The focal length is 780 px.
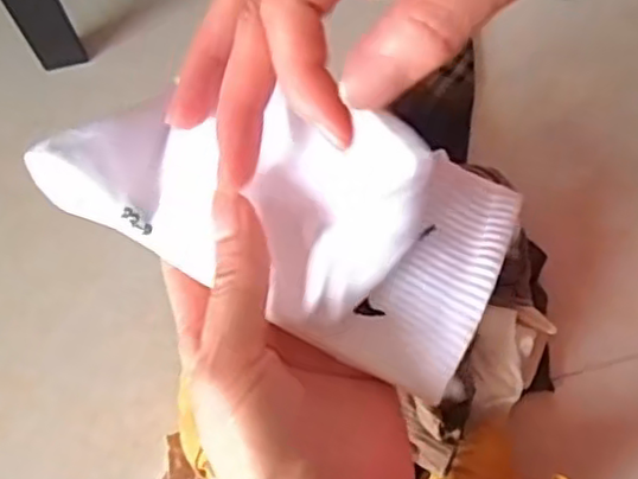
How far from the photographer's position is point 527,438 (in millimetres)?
480

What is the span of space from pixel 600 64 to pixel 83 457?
0.43 metres

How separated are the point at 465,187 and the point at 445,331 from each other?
5.3cm

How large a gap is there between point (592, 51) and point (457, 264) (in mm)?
339

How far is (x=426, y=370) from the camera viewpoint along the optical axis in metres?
0.27

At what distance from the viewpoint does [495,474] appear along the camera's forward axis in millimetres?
439

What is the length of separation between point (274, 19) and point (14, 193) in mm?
354

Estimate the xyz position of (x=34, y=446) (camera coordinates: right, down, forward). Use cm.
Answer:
(-17.4, 12.7, 47.4)

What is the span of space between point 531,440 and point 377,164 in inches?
11.75

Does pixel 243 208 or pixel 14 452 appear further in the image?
pixel 14 452

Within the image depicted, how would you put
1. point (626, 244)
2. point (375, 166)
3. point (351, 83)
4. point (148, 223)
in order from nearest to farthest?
1. point (351, 83)
2. point (375, 166)
3. point (148, 223)
4. point (626, 244)

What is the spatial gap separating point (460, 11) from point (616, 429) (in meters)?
0.36

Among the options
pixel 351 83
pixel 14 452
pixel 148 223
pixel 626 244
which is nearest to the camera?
pixel 351 83

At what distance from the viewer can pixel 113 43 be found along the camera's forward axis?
21.30 inches

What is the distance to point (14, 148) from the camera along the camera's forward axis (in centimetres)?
52.6

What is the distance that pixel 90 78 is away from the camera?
54.1 cm

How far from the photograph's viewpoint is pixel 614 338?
1.641 ft

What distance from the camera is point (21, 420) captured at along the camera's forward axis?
0.48 metres

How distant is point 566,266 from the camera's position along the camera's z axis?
513 millimetres

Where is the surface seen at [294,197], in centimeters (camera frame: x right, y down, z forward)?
(-0.8, -1.5, 27.1)

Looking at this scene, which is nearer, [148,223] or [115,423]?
[148,223]

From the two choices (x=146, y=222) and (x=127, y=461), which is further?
(x=127, y=461)

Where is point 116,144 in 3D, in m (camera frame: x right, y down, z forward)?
(-0.074, -0.035, 0.285)
